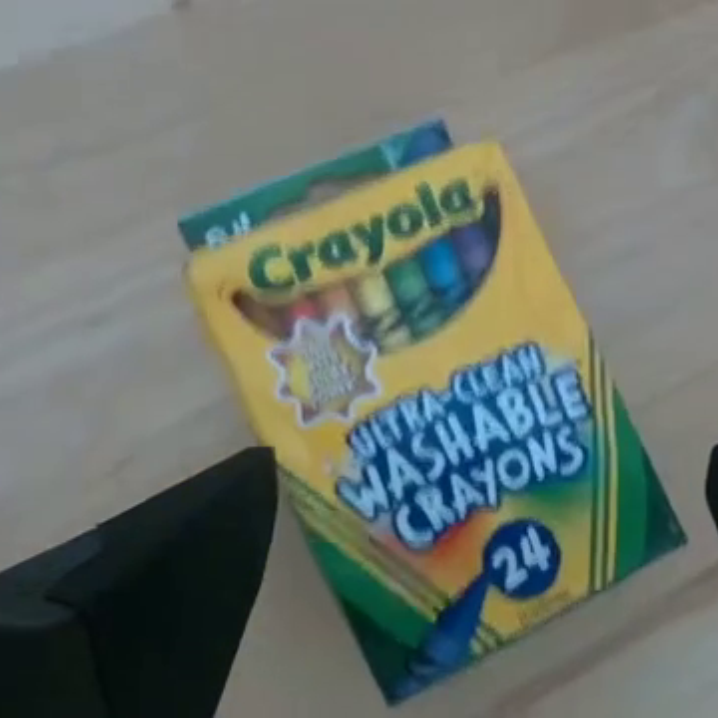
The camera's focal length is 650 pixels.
Seen from the wrist camera, the yellow-green crayon box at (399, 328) is offset from the fingertips by 1.8 cm left.
Moving straight along its axis, the tool tip reaches the level of the yellow-green crayon box after 3.1 cm.
According to the wrist camera, the yellow-green crayon box sits relative to the claw's center line at 1.7 cm up.
